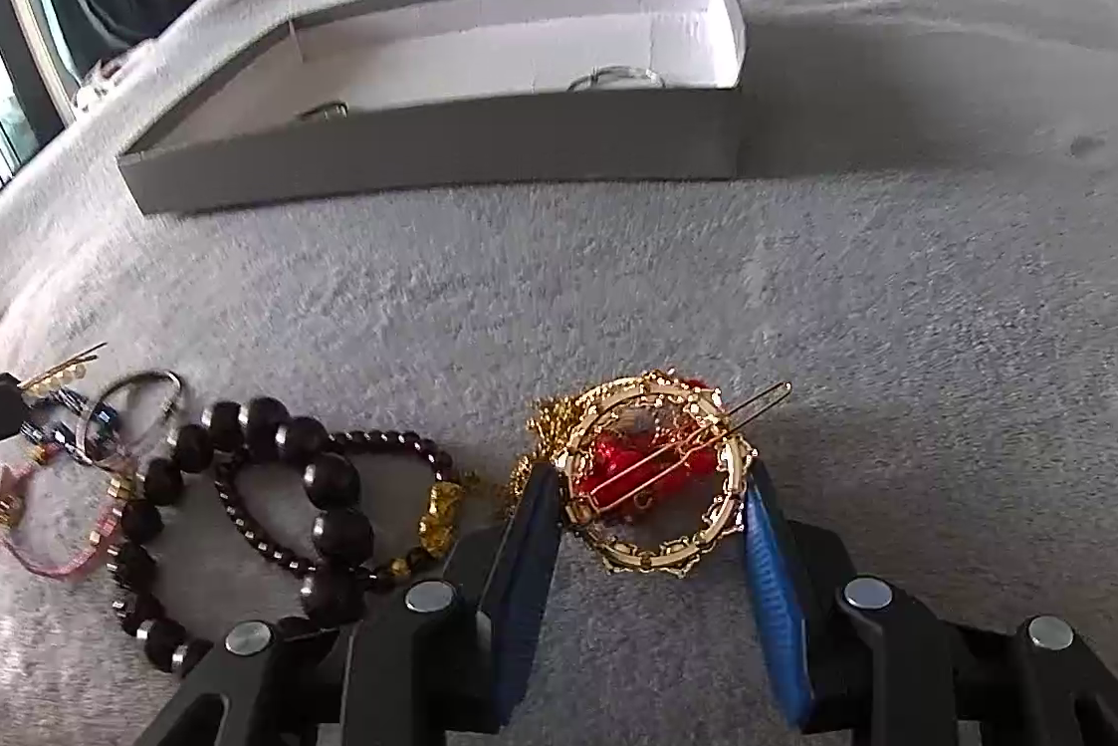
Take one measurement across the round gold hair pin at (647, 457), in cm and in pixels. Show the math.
Real size: about 4.2 cm
Opposite edges: (637, 571), (656, 371)
Apparent size = sqrt((656 - 637)^2 + (571 - 371)^2) = 201 px
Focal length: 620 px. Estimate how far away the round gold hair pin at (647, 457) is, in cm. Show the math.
Depth = focal length * real size / apparent size = 620 * 4.2 / 201 = 13.0 cm
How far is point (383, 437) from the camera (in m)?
0.147
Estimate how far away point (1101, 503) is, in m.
0.118
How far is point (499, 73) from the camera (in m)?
0.293
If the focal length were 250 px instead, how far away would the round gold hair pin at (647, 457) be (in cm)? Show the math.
Depth = focal length * real size / apparent size = 250 * 4.2 / 201 = 5.2 cm
